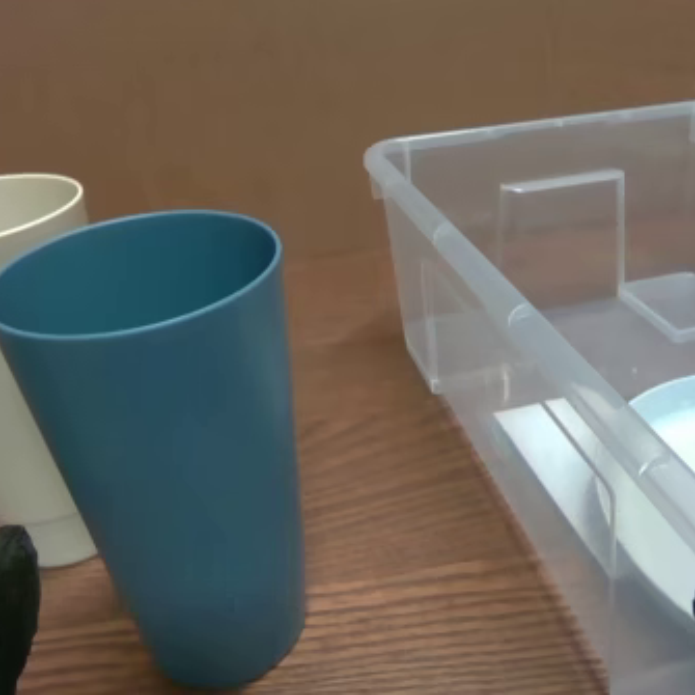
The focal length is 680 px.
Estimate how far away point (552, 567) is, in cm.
28.8
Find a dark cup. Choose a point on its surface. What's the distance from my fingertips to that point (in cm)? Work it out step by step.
Where the fingertips would meet: pixel (367, 562), depth: about 9.5 cm
Dark cup: pixel (115, 380), depth: about 17.6 cm
Ahead = object depth - fingertip depth = 17.6 - 9.5 = 8.1 cm
Right of the fingertips: about -6.7 cm
Down from the fingertips: about -1.9 cm
Straight-line distance = sqrt(ahead^2 + right^2 + down^2) = sqrt(8.1^2 + (-6.7)^2 + (-1.9)^2) = 10.7 cm
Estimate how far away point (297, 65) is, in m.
0.55
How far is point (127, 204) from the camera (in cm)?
58.4
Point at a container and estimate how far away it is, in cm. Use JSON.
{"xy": [646, 249], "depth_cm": 48.9}
